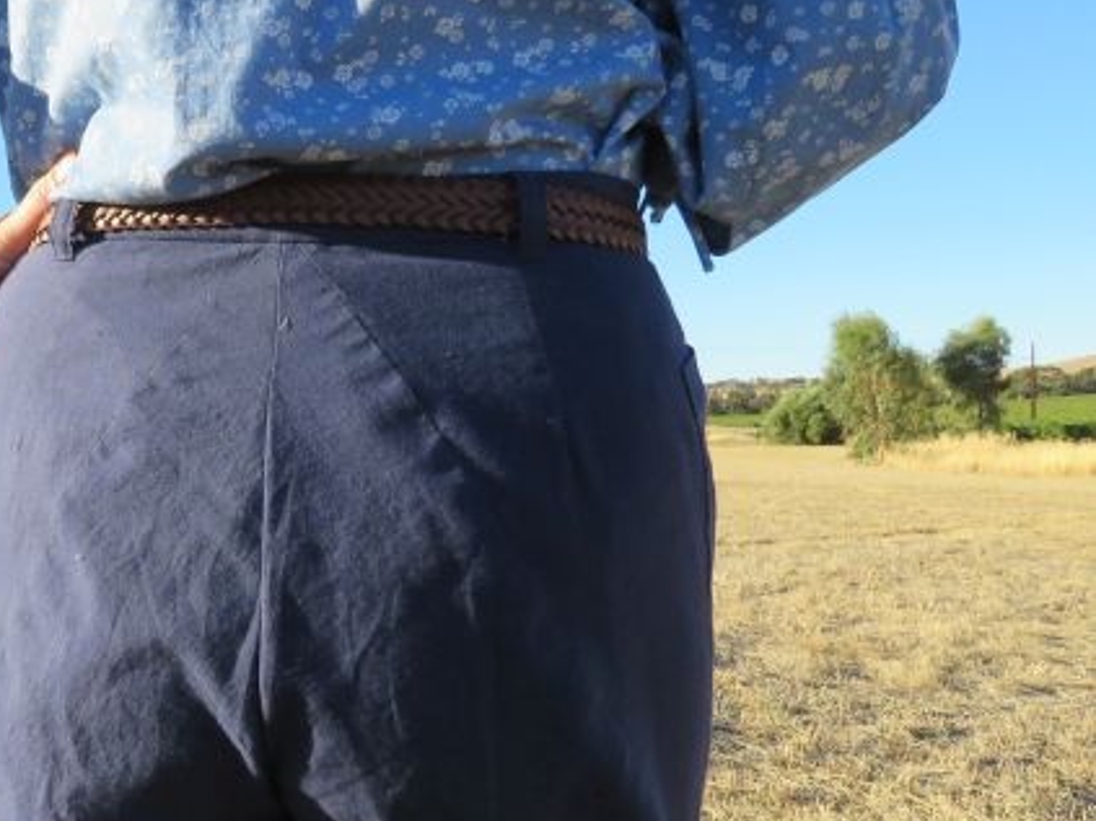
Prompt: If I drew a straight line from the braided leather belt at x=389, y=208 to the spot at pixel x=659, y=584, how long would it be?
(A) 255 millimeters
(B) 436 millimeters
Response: (A) 255 millimeters

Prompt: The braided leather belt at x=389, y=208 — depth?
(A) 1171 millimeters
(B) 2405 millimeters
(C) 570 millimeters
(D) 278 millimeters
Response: (A) 1171 millimeters

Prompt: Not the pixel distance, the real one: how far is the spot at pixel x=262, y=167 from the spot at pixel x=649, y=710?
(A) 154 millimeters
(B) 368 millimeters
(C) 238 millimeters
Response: (B) 368 millimeters

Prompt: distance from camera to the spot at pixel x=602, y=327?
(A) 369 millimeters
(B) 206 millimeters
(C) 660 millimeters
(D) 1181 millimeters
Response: (D) 1181 millimeters

